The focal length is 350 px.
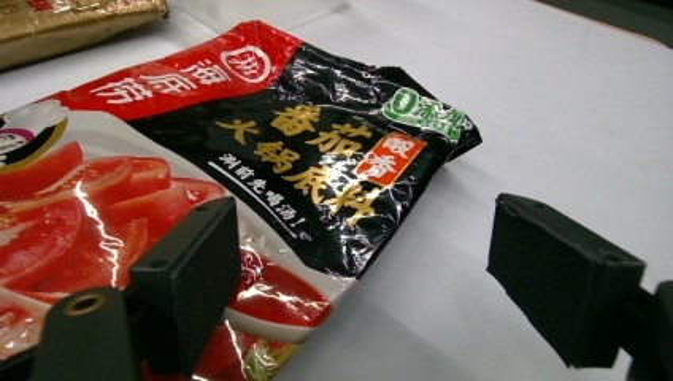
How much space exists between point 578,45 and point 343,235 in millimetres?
321

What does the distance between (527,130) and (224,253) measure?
0.208m

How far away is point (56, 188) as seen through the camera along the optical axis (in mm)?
99

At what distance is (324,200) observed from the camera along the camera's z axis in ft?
0.415

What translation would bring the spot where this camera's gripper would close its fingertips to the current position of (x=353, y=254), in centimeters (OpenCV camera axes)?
(-0.3, 1.4, 0.0)

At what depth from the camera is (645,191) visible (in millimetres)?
193

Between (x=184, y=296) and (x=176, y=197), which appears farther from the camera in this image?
(x=176, y=197)

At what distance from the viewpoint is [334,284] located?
104 mm

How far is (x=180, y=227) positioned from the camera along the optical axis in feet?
0.240

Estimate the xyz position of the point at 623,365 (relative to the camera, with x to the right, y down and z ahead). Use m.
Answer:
(0.096, 0.059, 0.114)

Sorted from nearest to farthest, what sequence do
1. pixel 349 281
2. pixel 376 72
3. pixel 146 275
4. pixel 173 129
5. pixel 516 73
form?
pixel 146 275
pixel 349 281
pixel 173 129
pixel 376 72
pixel 516 73

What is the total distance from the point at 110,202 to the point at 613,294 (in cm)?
12.4

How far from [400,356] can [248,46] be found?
0.167 m

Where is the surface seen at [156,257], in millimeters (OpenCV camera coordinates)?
(-33, 12, 63)

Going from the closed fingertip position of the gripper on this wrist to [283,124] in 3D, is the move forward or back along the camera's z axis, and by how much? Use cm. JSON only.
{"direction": "forward", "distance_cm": 4.5}

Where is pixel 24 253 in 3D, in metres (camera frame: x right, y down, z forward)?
(-0.077, 0.016, 0.085)

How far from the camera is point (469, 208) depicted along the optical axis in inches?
6.66

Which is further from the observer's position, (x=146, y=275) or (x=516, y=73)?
(x=516, y=73)

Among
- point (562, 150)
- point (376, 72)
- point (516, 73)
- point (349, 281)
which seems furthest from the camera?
point (516, 73)

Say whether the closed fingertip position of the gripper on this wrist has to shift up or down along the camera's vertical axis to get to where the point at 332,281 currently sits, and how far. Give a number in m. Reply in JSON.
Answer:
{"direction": "down", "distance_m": 0.021}

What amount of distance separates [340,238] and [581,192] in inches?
5.92

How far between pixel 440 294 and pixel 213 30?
233 mm

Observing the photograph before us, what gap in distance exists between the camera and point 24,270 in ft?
0.271

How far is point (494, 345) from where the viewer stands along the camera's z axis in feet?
0.420

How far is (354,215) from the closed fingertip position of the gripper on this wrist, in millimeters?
10

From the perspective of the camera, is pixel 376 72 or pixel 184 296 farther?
pixel 376 72

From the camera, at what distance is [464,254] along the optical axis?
0.152m
